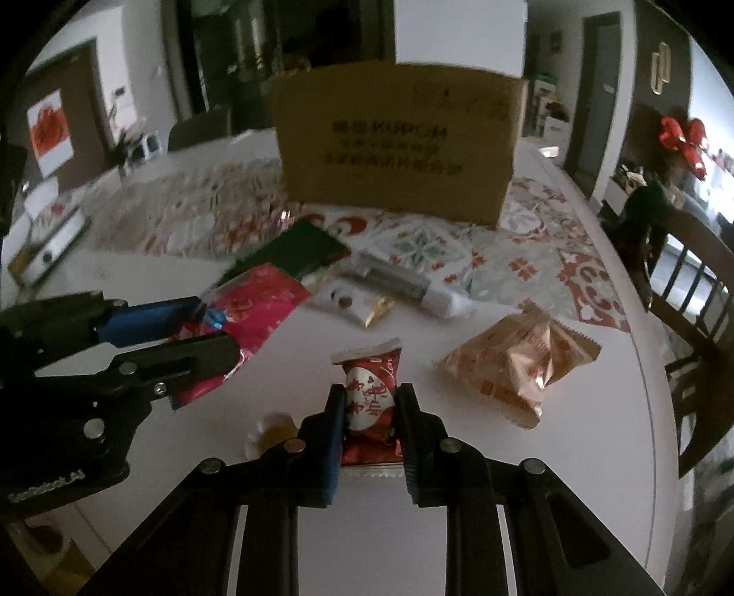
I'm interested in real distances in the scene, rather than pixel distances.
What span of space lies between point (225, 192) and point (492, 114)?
364 millimetres

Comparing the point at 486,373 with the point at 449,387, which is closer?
the point at 486,373

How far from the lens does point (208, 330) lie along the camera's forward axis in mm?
100

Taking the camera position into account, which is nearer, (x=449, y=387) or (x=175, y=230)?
(x=449, y=387)

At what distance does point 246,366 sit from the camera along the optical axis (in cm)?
16.4

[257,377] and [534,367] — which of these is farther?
[257,377]

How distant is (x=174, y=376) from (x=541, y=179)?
0.49m

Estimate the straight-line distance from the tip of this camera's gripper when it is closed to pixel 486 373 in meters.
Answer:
0.06

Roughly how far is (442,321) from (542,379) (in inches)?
3.05

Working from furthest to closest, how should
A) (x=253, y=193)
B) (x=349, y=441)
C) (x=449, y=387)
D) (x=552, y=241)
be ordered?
(x=253, y=193) → (x=552, y=241) → (x=449, y=387) → (x=349, y=441)

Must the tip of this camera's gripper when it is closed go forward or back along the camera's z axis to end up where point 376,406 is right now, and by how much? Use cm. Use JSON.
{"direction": "back", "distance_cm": 2.8}

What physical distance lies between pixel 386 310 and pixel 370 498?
11.3 centimetres

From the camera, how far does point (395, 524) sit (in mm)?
106

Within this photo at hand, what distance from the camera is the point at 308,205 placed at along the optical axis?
29.1 cm

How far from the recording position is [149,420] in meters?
0.14

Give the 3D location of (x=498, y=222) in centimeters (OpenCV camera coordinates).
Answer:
(12.3, -9.0, 24.4)

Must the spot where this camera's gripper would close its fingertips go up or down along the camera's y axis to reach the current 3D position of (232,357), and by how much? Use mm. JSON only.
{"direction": "up", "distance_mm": 20}

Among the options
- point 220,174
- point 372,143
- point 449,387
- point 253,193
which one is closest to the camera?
point 449,387

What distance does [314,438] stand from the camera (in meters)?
0.08

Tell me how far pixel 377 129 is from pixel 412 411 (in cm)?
22.5

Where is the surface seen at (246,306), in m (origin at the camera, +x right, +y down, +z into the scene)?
(-0.051, -0.004, 0.107)

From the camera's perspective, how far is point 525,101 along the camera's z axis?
5.91 inches

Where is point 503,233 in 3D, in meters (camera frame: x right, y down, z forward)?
(0.128, -0.080, 0.246)

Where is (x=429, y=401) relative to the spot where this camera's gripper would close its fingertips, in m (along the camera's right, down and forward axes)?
(0.030, 0.010, 0.017)

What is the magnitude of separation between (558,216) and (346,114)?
267mm

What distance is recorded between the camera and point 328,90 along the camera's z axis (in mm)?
185

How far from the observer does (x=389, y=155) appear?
224mm
